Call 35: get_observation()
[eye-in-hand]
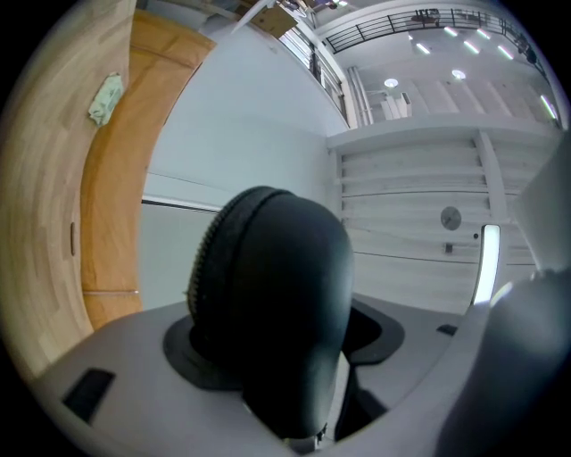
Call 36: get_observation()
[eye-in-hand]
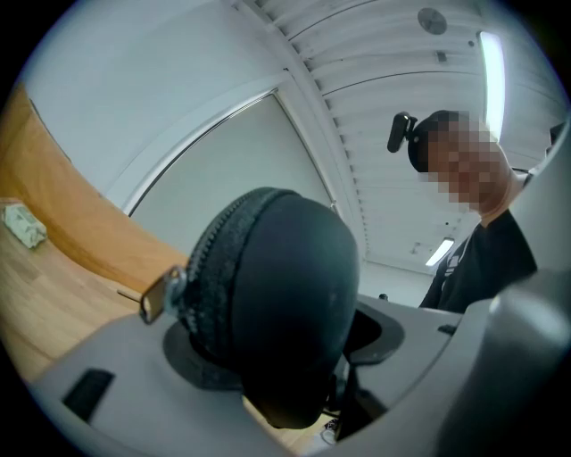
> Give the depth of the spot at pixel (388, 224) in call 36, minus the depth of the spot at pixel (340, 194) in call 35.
0.36 metres
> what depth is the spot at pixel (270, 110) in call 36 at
1.02 metres
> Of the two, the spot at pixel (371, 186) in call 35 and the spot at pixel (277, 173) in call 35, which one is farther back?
the spot at pixel (371, 186) in call 35
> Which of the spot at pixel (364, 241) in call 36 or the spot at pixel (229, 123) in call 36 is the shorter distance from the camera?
the spot at pixel (229, 123) in call 36
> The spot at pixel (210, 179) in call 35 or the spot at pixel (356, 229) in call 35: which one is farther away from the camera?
the spot at pixel (356, 229) in call 35
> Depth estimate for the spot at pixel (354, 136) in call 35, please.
1.37 metres
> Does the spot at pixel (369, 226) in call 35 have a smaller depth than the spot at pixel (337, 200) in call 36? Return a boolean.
true
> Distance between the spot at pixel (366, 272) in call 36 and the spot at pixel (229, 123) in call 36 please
3.76 metres
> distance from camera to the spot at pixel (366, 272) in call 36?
2.98 metres
